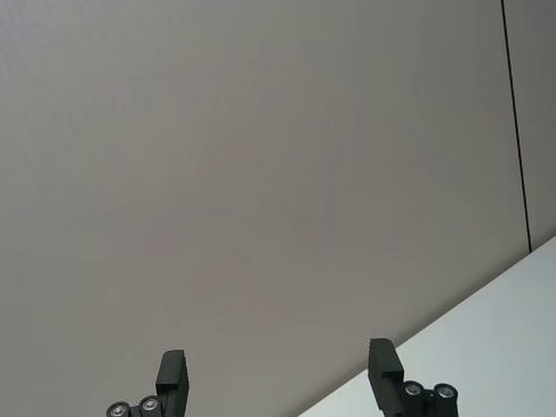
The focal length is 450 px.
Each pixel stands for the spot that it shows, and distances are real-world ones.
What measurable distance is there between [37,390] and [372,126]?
347 mm

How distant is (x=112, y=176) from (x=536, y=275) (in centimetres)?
44.5

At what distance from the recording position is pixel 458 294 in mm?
503

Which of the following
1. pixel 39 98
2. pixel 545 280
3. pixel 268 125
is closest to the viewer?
pixel 39 98

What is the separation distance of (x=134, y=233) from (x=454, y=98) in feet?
1.11

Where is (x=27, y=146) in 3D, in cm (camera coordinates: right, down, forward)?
(-16.1, -4.0, 28.0)

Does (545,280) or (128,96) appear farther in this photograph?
(545,280)

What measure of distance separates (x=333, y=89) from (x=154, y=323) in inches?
9.54

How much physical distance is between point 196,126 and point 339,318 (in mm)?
227

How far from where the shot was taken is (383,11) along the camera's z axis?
1.309ft

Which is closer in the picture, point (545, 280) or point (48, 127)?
point (48, 127)

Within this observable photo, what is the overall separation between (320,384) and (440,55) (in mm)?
336

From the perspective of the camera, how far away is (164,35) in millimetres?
309

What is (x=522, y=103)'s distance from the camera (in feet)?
1.68

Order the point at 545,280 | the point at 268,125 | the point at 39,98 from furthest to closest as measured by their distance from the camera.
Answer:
the point at 545,280 → the point at 268,125 → the point at 39,98

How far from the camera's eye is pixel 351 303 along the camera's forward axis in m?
0.43

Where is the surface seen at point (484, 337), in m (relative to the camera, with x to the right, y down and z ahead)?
(0.192, 0.121, 0.427)

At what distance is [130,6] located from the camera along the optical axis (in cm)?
29.5

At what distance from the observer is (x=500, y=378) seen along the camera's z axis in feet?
1.23

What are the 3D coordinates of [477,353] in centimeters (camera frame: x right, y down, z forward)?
(17.9, 13.0, 41.0)

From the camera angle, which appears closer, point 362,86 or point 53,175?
point 53,175

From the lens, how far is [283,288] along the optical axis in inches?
15.63

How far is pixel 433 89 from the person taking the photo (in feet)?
1.46
